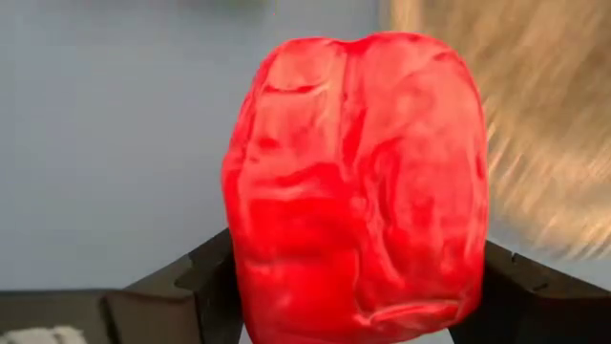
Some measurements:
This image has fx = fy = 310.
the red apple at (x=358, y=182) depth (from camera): 6.1 centimeters
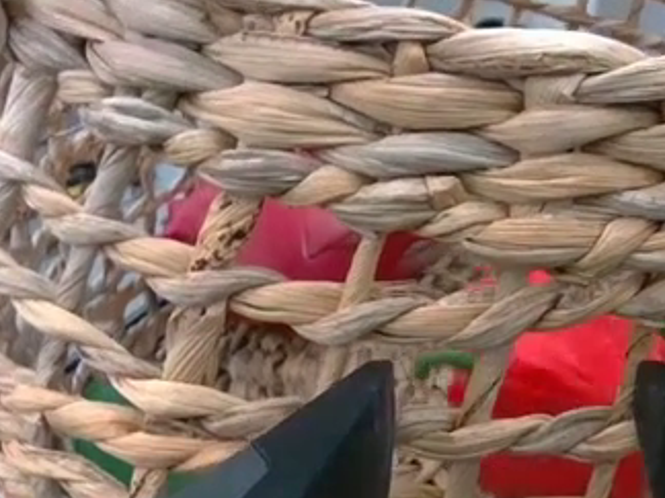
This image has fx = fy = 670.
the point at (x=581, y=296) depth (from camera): 10.0 centimeters
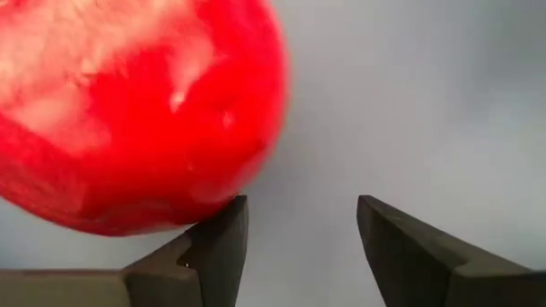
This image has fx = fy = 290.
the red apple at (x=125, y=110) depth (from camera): 6.0 centimeters
